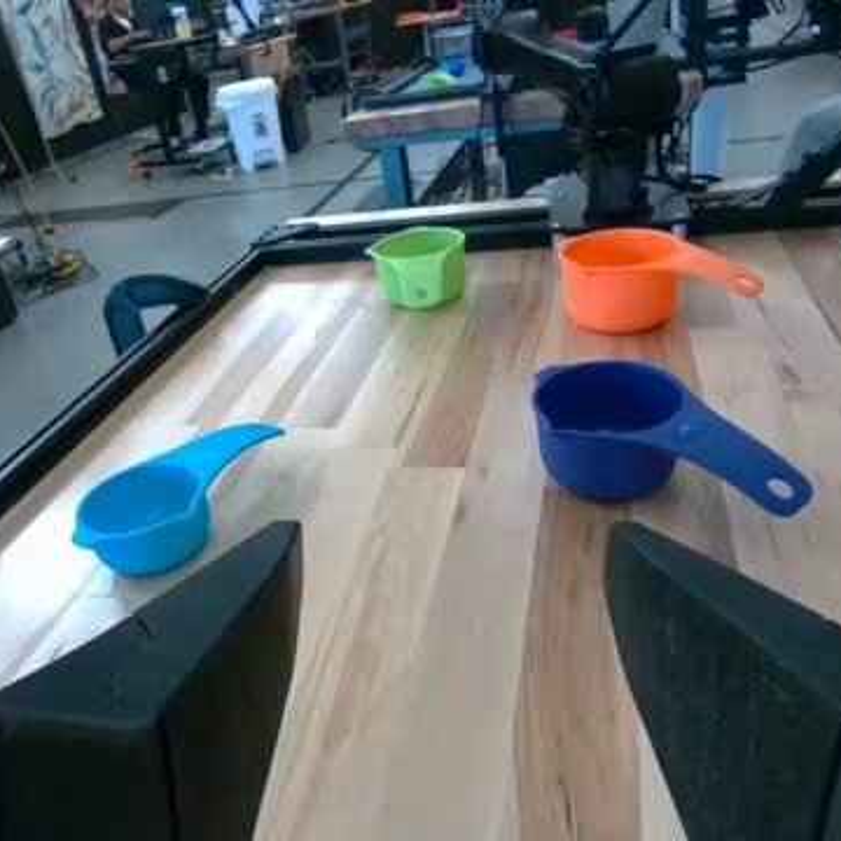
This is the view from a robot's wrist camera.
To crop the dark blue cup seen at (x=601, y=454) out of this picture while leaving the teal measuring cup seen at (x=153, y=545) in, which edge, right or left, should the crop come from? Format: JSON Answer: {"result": "right"}
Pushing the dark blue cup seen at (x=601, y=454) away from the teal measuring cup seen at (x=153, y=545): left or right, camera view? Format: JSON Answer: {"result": "right"}
